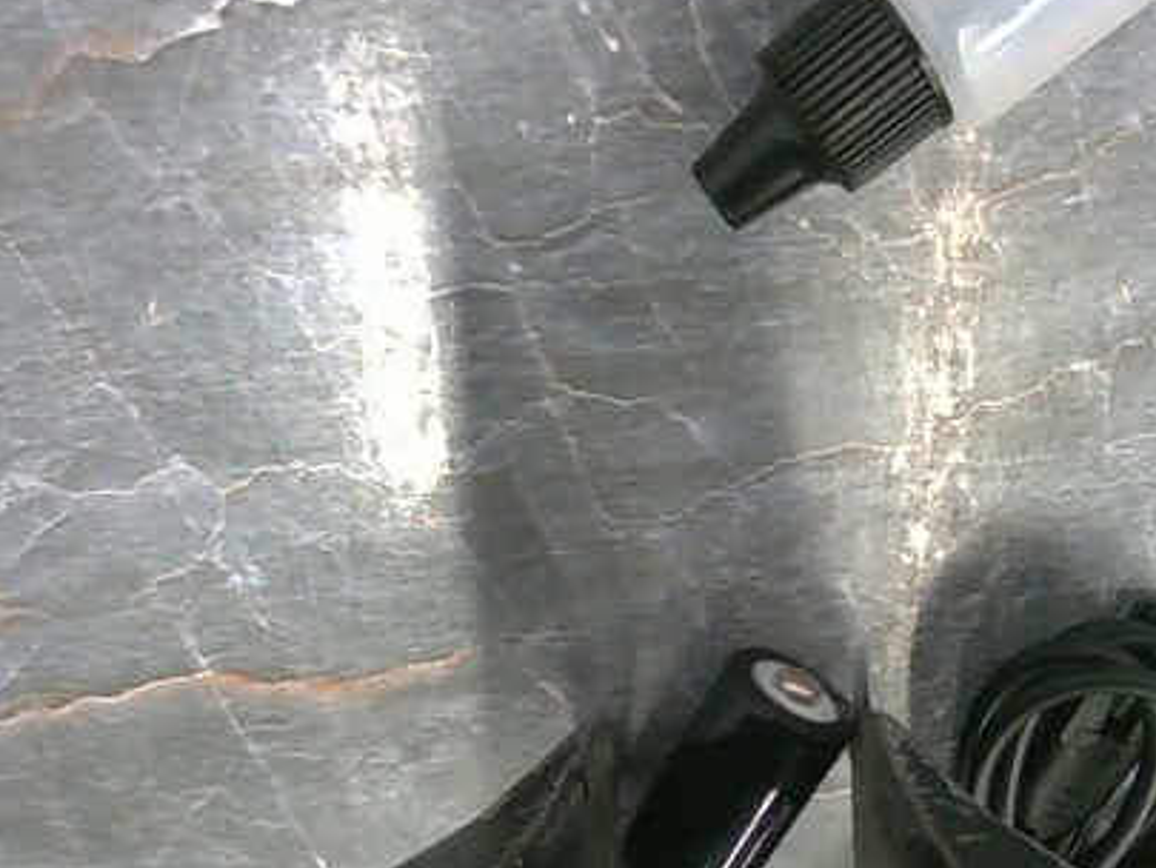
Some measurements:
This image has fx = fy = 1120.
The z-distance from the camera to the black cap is 0.101 meters.
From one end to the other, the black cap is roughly 0.023 meters.
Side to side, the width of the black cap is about 0.015 meters.
